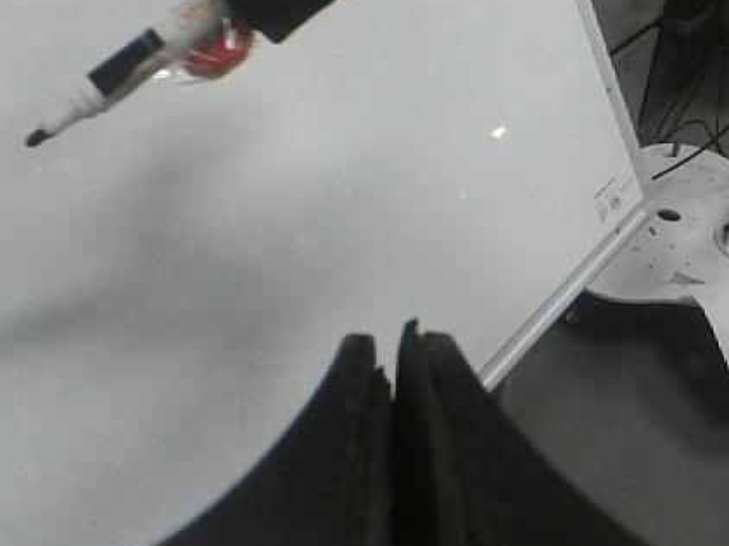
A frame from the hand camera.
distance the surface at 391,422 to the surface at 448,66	51.7 centimetres
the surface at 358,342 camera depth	11.9 centimetres
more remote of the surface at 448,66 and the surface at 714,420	the surface at 714,420
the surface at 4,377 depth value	38.1 centimetres
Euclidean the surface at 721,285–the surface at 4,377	167.8 centimetres
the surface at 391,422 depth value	11.5 centimetres
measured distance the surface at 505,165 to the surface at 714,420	125.1 centimetres
